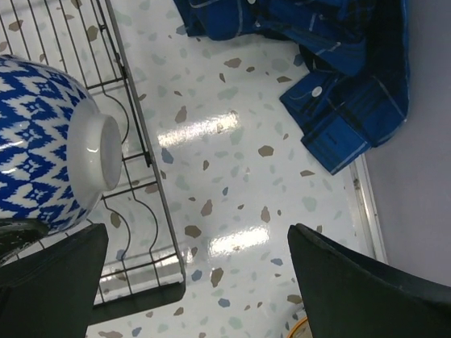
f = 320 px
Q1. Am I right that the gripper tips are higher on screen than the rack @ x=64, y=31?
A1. No.

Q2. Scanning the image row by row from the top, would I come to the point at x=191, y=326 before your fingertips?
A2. No.

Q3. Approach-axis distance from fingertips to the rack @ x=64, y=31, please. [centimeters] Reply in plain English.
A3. Counting only the direction the gripper points, the rack @ x=64, y=31 is ahead of the jaw tips by 30.8cm.

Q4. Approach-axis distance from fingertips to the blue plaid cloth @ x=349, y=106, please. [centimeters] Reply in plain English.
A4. Counting only the direction the gripper points, the blue plaid cloth @ x=349, y=106 is ahead of the jaw tips by 21.8cm.

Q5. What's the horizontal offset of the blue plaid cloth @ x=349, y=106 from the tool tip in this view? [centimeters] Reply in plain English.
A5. The arm's lateral step to align the jaws with the blue plaid cloth @ x=349, y=106 is 17.0cm to the right.

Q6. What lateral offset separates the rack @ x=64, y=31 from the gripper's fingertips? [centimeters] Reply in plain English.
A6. The horizontal offset in the image from the tool tip to the rack @ x=64, y=31 is 16.1cm to the left.

